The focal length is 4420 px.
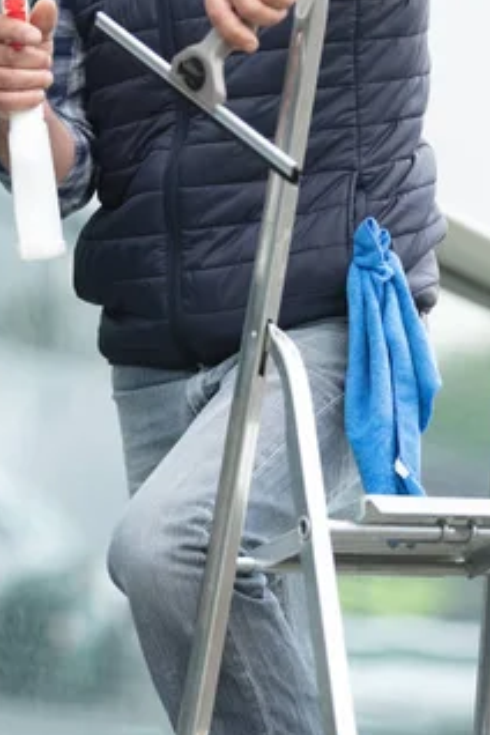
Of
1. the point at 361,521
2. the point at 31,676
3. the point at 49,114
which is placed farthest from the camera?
the point at 31,676

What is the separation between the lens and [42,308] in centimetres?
757

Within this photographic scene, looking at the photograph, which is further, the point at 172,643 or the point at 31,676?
the point at 31,676

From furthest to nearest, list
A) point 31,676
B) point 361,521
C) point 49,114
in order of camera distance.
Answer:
point 31,676
point 49,114
point 361,521

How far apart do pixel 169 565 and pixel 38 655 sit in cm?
220

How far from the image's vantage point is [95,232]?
232 inches

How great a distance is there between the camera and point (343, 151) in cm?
552

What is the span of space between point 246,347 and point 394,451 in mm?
215

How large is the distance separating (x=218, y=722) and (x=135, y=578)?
7.8 inches

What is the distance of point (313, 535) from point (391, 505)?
0.09 metres

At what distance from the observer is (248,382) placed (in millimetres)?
5099

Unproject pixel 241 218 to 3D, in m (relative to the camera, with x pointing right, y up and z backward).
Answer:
(0.00, 0.19, -5.56)

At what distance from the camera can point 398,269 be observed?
17.5 ft

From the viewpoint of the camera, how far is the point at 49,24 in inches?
211

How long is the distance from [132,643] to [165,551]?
8.51 ft

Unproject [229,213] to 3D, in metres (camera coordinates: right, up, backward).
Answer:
(-0.02, 0.19, -5.56)

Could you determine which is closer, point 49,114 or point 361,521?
point 361,521

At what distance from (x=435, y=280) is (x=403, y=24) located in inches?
13.6

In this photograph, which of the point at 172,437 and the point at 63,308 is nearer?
the point at 172,437

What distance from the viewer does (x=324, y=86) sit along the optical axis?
5.55 meters

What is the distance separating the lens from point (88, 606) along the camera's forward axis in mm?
7621

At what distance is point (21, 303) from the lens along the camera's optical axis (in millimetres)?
7482

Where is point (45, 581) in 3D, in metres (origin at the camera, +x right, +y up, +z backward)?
(-0.34, -0.36, -7.45)
